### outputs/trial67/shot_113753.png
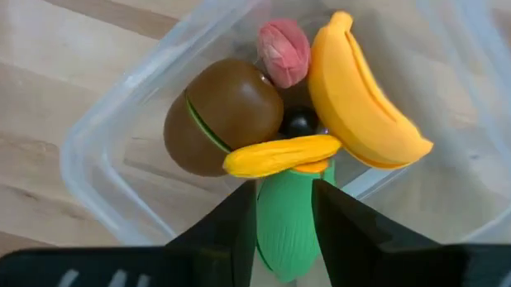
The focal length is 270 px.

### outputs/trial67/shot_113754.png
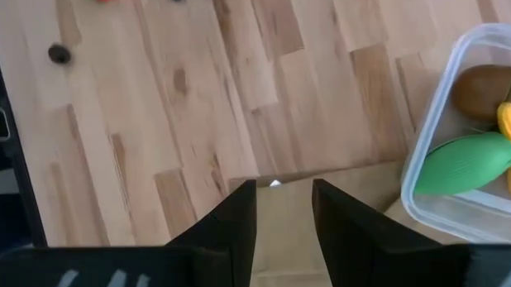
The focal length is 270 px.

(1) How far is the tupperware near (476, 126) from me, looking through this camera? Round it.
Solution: 26 cm
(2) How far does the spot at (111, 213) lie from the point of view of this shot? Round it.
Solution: 36 cm
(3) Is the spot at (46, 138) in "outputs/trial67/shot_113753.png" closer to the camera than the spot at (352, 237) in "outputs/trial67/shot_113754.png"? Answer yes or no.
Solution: No
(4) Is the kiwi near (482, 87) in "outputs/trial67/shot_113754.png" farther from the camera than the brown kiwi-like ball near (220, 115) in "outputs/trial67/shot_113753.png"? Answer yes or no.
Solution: Yes
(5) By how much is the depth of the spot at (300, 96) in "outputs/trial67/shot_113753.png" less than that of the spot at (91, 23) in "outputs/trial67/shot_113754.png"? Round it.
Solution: 20 cm
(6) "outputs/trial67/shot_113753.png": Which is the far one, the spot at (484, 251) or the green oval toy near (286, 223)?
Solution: The green oval toy near (286, 223)
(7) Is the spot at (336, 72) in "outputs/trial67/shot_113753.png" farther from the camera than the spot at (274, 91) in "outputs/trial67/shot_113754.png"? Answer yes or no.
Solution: No
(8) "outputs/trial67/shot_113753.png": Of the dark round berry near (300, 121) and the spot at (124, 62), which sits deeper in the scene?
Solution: The spot at (124, 62)
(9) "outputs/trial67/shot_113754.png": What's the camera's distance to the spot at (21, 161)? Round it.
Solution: 38 cm
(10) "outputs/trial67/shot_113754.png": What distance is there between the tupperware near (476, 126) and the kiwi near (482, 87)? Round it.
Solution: 5 cm
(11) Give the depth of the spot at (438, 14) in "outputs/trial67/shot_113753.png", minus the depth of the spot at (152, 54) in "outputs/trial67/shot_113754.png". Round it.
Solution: -18 cm
